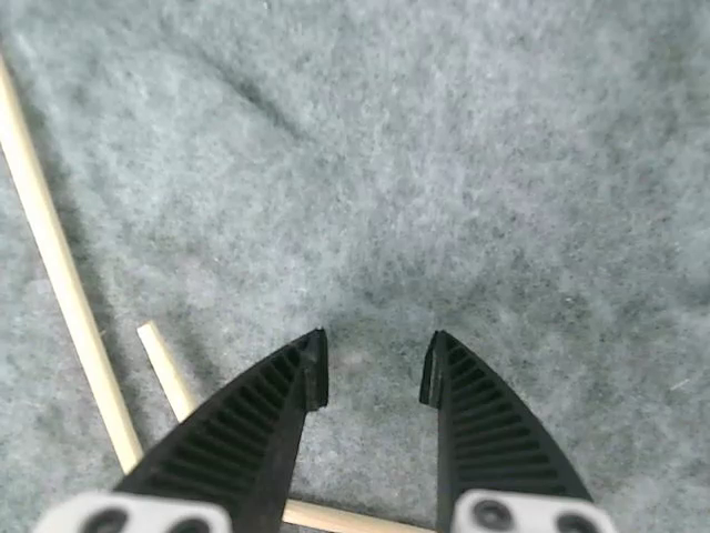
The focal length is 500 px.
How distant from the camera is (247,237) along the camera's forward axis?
0.12 meters

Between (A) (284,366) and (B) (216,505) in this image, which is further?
(A) (284,366)

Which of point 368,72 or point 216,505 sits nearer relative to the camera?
point 216,505

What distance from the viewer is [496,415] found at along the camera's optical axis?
9.4 cm

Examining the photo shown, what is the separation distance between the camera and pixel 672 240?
0.413ft

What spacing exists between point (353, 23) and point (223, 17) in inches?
1.14

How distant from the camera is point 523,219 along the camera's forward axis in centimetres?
12.3

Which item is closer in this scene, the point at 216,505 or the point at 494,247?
the point at 216,505

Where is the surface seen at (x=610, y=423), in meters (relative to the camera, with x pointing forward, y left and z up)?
(0.135, -0.069, -0.043)

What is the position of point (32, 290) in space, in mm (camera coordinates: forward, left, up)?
(124, 78, -7)

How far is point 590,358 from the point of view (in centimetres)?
13.1

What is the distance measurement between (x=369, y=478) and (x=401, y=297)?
0.05 metres

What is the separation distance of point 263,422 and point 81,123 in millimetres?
80

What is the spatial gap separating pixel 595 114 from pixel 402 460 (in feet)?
0.33

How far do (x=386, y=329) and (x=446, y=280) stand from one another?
0.77 inches

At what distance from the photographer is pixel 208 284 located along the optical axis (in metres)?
0.12

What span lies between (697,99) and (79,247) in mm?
152

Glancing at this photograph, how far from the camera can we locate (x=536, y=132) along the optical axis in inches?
4.70

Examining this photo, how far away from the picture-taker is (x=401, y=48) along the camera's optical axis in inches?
4.52

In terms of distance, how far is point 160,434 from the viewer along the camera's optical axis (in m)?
0.13

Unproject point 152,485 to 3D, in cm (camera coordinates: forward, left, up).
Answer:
(7.5, 2.9, -3.3)
